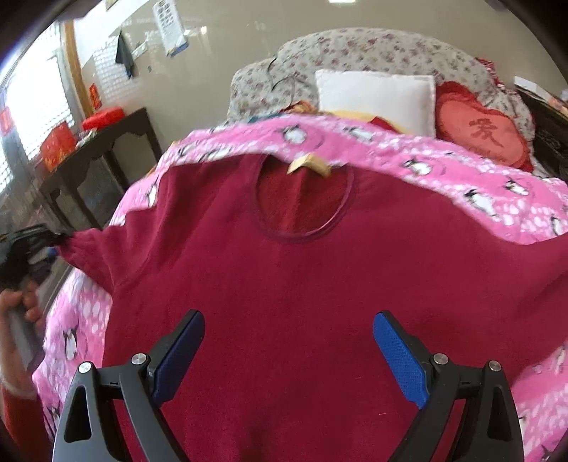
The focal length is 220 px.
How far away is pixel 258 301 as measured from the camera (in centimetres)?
15.4

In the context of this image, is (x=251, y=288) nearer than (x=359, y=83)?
Yes

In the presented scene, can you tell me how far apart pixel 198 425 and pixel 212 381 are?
0.135 ft

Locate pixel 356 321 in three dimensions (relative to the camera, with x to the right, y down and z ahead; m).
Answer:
(0.047, 0.045, 0.135)

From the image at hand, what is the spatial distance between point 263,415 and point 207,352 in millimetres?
67

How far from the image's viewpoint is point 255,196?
0.21 meters

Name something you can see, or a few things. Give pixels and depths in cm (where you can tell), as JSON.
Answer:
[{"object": "floral quilt", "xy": [355, 50]}, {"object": "bright window", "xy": [32, 107]}, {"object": "dark wooden side table", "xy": [103, 149]}, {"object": "beige wall", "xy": [220, 71], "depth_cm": 87.4}, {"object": "pink penguin blanket", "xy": [462, 167], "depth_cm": 24.1}]

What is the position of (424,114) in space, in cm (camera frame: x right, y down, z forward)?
(42.8, -42.5, 47.7)

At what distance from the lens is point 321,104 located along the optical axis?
1.964ft

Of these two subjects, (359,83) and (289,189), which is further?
(359,83)

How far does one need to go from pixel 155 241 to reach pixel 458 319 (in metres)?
0.29

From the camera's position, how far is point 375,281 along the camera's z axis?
147 mm

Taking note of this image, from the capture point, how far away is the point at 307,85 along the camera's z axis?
0.63 metres

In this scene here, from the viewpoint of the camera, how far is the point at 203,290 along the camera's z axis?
0.17 m

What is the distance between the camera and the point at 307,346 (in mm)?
133

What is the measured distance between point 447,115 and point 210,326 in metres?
0.83

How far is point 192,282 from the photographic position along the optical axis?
0.18 m

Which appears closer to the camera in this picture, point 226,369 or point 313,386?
point 313,386
